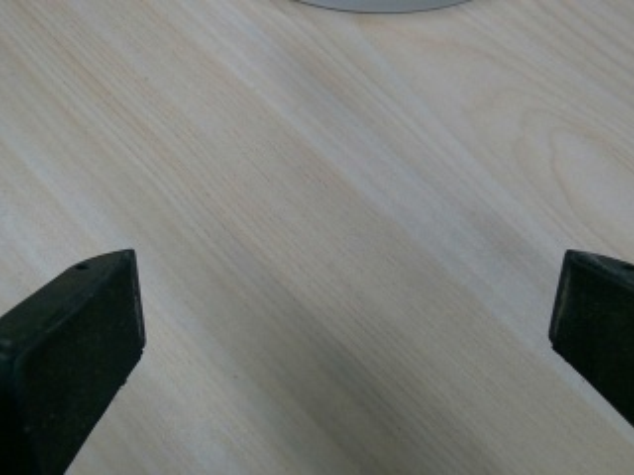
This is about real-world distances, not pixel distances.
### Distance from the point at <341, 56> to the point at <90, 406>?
About 14.7 cm.

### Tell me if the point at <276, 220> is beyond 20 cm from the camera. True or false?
False.

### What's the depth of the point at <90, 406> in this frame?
About 7.3 cm.

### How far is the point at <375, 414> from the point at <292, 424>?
About 2.7 cm.

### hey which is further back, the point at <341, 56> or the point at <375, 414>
The point at <341, 56>.

